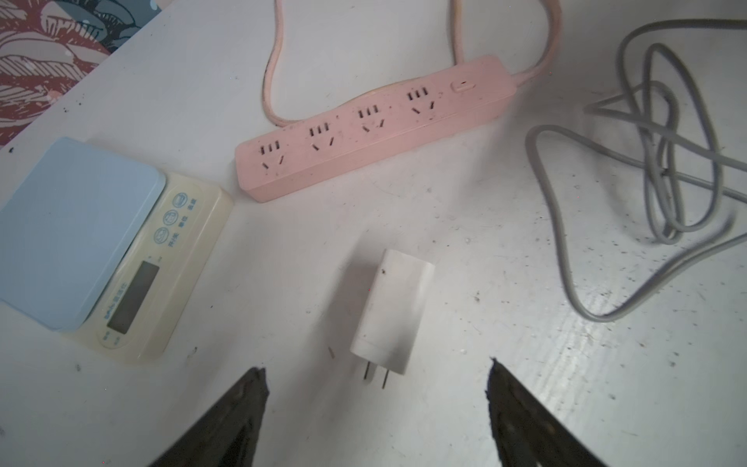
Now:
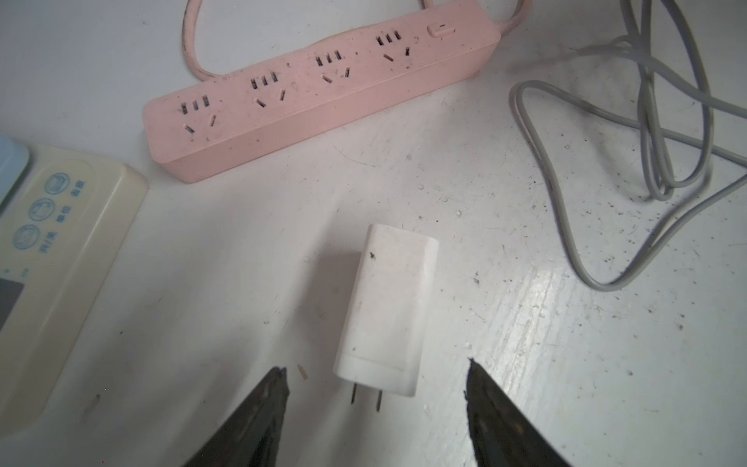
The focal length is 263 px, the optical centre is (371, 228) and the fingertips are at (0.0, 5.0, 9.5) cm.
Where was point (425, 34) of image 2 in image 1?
[448, 90]
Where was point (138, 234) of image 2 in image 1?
[226, 238]
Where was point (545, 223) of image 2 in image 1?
[546, 255]
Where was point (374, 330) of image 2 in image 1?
[380, 324]
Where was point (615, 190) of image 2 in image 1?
[621, 230]
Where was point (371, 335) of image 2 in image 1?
[377, 327]
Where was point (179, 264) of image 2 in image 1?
[251, 262]
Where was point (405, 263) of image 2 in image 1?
[407, 280]
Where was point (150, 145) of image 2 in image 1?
[238, 176]
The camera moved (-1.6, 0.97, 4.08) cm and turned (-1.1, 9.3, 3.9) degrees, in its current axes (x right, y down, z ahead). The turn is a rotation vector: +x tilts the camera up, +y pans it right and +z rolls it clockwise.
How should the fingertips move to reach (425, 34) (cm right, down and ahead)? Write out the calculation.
Match in image 1: (448, 90)
Lens distortion: small
Without the rotation = (448, 90) rotated by (1.1, -9.3, -3.9) degrees = (395, 84)
Shift in y = 84 - 34 = 50 px
Pixels from centre = 84 - 228 = -144 px
Depth = (focal length × move down - pixels from centre × move ahead) / shift = (263 × 0.97 - (-144) × 4.08) / 50 = (255.11 - (-587.52)) / 50 = 842.63 / 50 = 16.9 cm
Right of the camera ≈ 3.5 cm
Down from the camera ≈ -11.7 cm
From the fingertips = (right, down, depth) - fingertips = (3.5, -11.7, 16.9) - (0.0, 5.0, 9.5) = (3.5, -16.7, 7.4) cm
Between the fingers? no
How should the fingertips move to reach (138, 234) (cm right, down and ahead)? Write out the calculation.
Match in image 1: (226, 238)
Lens distortion: small
Without the rotation = (226, 238) rotated by (1.1, -9.3, -3.9) degrees = (165, 246)
Shift in x = 165 - 138 = 27 px
Pixels from centre = 165 - 371 = -206 px
Depth = (focal length × move right - pixels from centre × move ahead) / shift = (263 × (-1.6) - (-206) × 4.08) / 27 = (-420.8 - (-840.48)) / 27 = 419.68 / 27 = 15.5 cm
Right of the camera = (x - centre x) × depth / focal length = (138 - 371) × 15.5 / 263 = -13.7 cm
Down from the camera = (y - centre y) × depth / focal length = (234 - 228) × 15.5 / 263 = 0.4 cm
From the fingertips = (right, down, depth) - fingertips = (-13.7, 0.4, 15.5) - (0.0, 5.0, 9.5) = (-13.7, -4.6, 6.0) cm
Between the fingers? no
